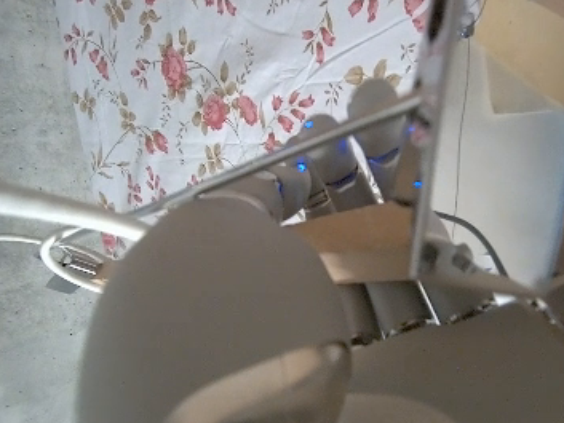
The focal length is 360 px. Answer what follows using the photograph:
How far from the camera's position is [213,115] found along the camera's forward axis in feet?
1.921

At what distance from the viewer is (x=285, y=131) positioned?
0.515 metres

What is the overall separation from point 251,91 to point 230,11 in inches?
4.13

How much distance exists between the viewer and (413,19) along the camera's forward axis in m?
0.389

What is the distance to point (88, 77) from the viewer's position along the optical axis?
0.755 metres

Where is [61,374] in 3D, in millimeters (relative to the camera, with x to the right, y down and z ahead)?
(-514, 360, 912)

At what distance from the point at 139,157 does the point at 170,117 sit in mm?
113

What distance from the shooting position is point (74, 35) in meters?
0.750

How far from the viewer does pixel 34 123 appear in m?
0.827

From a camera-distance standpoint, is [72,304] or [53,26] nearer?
[53,26]

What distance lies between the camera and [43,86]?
83.2 centimetres

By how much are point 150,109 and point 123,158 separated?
0.411 ft

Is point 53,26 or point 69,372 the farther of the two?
point 69,372

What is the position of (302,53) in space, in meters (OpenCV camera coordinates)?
(0.031, -0.189, 0.477)

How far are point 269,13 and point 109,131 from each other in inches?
16.26

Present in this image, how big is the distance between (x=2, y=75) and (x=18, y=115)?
6.8 centimetres

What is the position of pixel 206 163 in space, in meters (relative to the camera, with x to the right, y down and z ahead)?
(-0.118, -0.070, 0.615)

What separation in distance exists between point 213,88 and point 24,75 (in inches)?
18.36

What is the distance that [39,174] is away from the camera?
2.765 feet

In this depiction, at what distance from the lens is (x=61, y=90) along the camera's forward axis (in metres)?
0.816
